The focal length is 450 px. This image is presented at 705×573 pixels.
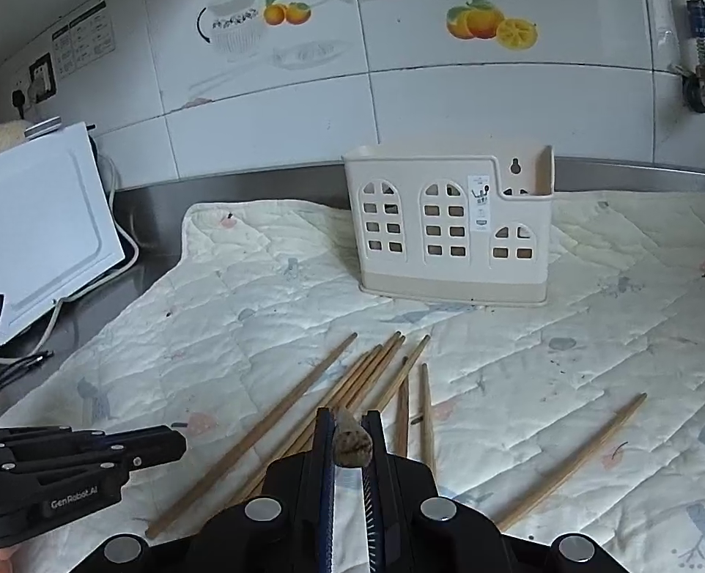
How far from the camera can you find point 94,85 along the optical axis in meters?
0.63

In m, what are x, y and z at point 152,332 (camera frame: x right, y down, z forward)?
(-0.218, 0.048, 0.455)

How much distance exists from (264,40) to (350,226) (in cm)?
27.0

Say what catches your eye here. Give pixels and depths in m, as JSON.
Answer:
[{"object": "white microwave", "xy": [14, 230], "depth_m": 0.482}, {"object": "cream utensil holder", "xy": [450, 230], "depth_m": 0.399}]

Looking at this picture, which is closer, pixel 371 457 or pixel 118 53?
pixel 371 457

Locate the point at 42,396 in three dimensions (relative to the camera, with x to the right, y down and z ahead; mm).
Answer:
(-311, 107, 366)

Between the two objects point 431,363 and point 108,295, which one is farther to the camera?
point 108,295

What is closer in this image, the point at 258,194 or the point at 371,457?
the point at 371,457

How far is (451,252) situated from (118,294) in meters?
0.48

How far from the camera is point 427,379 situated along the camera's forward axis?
326 mm

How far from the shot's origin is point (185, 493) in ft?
0.85

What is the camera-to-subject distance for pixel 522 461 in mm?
247

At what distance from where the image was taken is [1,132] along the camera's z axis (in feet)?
1.91

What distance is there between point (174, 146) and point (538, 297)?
555 millimetres

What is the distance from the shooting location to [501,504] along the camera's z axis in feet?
0.72

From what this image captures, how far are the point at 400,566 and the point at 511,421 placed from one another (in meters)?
0.24

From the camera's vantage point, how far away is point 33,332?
1.713 ft

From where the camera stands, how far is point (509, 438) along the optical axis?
0.27m
